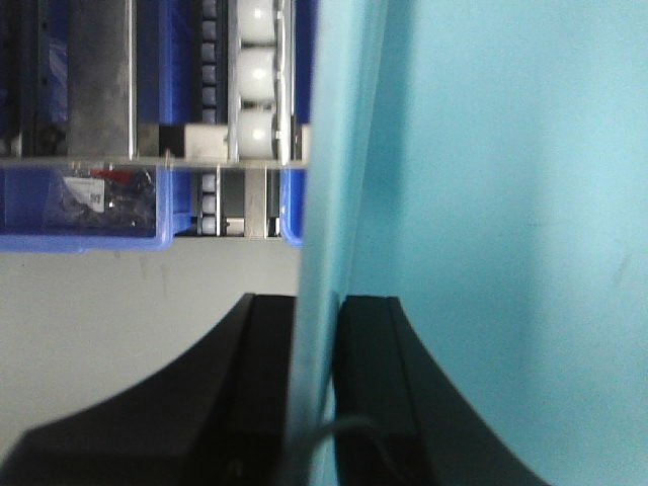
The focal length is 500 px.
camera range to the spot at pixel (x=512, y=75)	15.0 centimetres
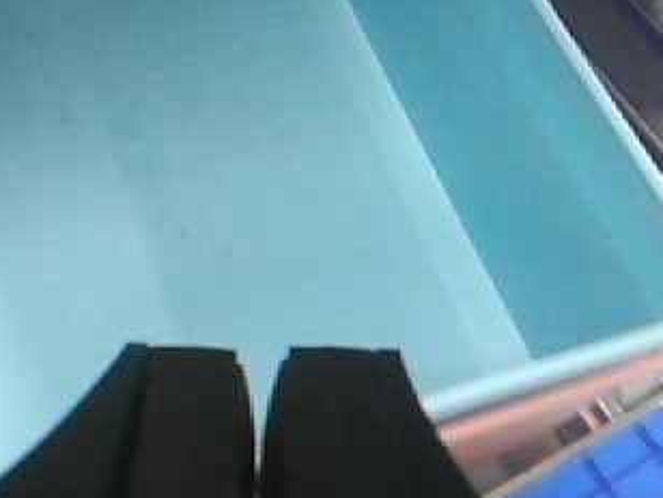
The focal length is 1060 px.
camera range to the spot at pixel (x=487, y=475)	37.1 centimetres
